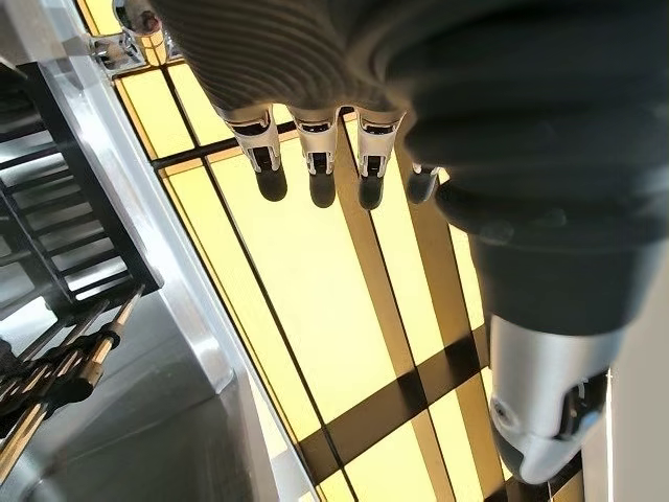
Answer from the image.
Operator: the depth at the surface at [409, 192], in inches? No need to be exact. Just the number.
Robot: 7
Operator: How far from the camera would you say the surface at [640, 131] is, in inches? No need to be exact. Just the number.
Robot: 2
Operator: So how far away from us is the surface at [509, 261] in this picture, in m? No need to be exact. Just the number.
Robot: 0.06
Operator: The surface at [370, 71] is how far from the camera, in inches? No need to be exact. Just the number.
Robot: 3
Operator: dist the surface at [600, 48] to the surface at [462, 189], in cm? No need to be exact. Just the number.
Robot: 3
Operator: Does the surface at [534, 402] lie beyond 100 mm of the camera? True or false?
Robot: False.
